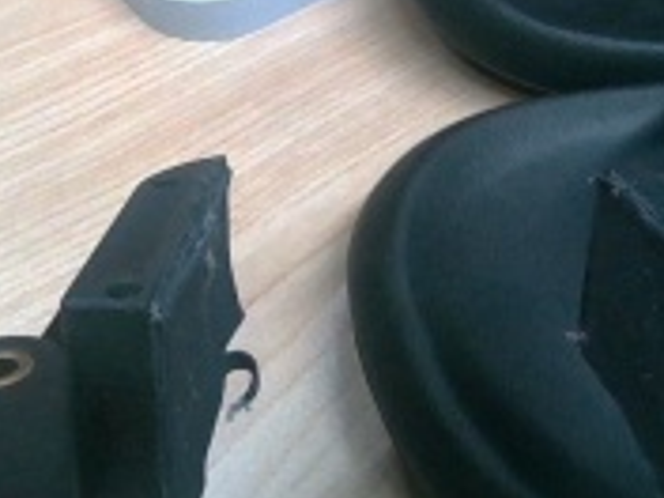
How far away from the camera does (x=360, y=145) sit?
175 millimetres

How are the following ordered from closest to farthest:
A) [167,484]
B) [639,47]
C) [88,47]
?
[167,484] → [639,47] → [88,47]

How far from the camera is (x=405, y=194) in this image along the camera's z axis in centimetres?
13.9

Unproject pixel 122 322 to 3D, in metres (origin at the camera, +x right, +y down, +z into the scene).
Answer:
(-0.018, 0.006, 0.073)

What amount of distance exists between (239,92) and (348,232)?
4.6cm

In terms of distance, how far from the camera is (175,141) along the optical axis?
0.18m

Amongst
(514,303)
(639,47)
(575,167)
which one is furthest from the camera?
(639,47)

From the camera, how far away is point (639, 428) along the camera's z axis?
0.09 meters

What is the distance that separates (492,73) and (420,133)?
2.5cm

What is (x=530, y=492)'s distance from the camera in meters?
0.10

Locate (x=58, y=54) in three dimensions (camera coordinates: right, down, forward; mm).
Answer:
(-66, -47, 194)

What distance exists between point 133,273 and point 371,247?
6.2 cm

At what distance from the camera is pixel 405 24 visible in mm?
197

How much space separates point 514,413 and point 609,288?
20 mm

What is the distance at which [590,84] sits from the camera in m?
0.17

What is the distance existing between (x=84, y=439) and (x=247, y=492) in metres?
0.06

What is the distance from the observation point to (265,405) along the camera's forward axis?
143 mm

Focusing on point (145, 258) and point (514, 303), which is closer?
point (145, 258)

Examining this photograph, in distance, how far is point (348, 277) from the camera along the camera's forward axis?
145 mm

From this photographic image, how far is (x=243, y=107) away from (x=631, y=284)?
0.11 meters

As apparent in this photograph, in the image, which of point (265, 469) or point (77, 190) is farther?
point (77, 190)

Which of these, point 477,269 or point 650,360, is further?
point 477,269

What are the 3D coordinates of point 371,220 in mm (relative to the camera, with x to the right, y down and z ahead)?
(7, -5, 142)
